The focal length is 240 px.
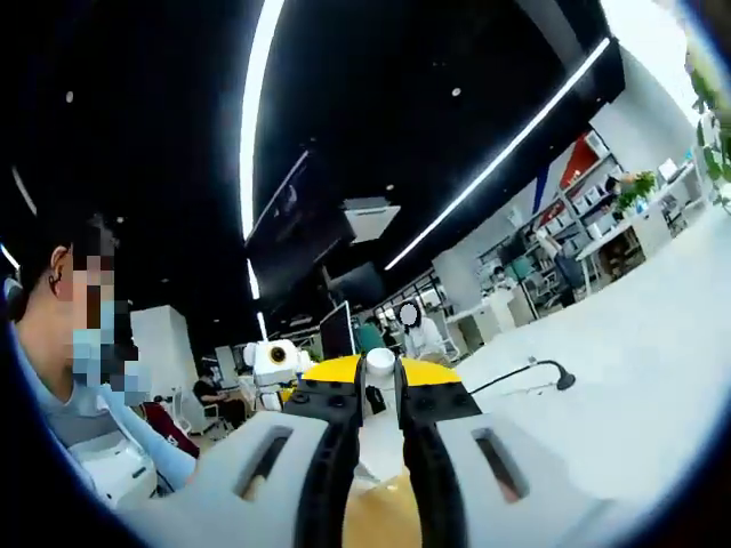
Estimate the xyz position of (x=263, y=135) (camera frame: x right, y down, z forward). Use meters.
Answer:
(-1.138, -1.211, 2.032)

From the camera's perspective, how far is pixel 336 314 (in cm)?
76.9

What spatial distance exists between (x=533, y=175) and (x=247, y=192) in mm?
5507

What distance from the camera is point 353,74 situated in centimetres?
176.6

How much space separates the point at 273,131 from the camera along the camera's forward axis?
2.04 metres

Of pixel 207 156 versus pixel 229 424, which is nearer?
pixel 207 156

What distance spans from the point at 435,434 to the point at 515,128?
13.620 feet

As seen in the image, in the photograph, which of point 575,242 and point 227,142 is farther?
point 575,242

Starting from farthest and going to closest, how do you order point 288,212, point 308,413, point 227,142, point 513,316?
point 513,316 → point 227,142 → point 288,212 → point 308,413

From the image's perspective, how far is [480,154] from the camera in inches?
132.87

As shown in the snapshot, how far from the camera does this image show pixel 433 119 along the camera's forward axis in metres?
2.53

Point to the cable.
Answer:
[561,372]

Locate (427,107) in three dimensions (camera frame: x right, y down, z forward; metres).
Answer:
(0.584, -1.683, 2.352)

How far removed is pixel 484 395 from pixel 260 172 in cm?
282.4

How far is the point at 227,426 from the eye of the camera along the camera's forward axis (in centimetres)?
268.3

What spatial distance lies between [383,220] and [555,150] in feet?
13.41

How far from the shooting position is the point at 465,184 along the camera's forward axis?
4.00 metres

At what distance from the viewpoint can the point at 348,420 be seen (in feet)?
0.20
